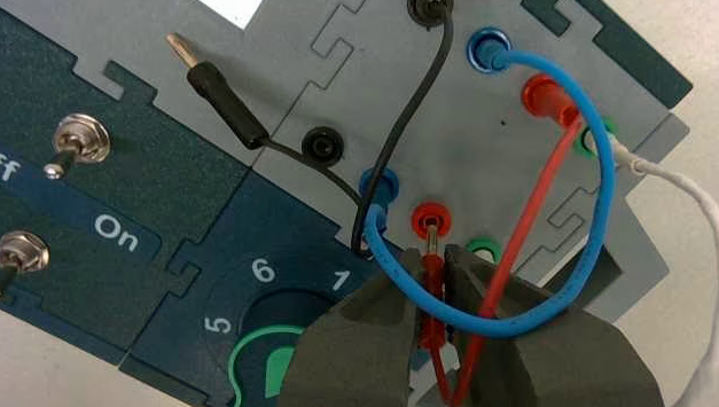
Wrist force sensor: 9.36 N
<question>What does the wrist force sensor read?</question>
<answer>9.36 N</answer>
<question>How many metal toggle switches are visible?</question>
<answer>Two</answer>
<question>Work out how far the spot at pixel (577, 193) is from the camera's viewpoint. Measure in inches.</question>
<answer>The spot at pixel (577, 193) has a depth from the camera of 6.4 in.</answer>
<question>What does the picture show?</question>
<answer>A dark gripper holds a red plug at a red socket on a grey and dark teal panel with several coloured cables, metal toggle switches and a numbered dial.</answer>
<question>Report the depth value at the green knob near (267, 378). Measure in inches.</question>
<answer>From the viewpoint of this photo, the green knob near (267, 378) is 7.1 in away.</answer>
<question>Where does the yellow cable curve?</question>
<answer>No yellow cable; the thick curved one is blue.</answer>
